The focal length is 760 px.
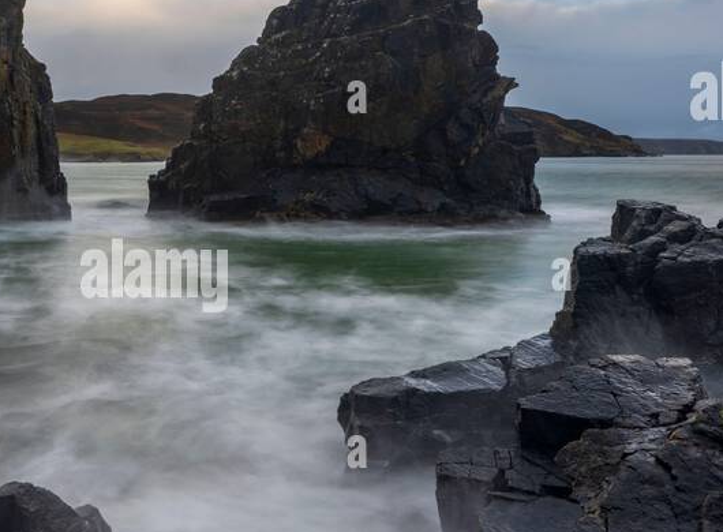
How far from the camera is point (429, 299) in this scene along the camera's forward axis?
2303 cm

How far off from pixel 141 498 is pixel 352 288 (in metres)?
16.7

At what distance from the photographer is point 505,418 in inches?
376

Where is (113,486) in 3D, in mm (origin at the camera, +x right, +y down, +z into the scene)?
(-2874, 2585, 8394)

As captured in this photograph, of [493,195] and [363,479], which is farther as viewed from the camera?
[493,195]

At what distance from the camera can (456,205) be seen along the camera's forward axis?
44759 mm

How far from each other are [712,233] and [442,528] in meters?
8.09

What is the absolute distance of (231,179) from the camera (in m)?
45.2

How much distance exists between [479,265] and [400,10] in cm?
2131

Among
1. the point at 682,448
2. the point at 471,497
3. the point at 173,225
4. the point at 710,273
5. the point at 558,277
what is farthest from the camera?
the point at 173,225

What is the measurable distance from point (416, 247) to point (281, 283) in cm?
1160

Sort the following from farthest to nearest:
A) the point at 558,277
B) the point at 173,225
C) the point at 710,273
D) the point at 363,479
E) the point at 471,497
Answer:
the point at 173,225
the point at 558,277
the point at 710,273
the point at 363,479
the point at 471,497

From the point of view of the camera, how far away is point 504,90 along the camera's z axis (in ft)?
153

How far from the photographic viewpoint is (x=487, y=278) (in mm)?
27059

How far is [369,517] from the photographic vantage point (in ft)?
26.8

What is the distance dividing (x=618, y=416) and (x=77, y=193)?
62.2 metres

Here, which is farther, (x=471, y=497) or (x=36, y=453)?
(x=36, y=453)

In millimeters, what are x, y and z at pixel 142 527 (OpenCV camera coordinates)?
(-2248, 2721, 7472)

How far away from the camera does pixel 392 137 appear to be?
44.8 m

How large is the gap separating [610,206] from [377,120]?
74.2 ft

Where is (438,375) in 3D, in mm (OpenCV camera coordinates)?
(880, 1410, 10157)

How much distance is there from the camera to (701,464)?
5.86 metres
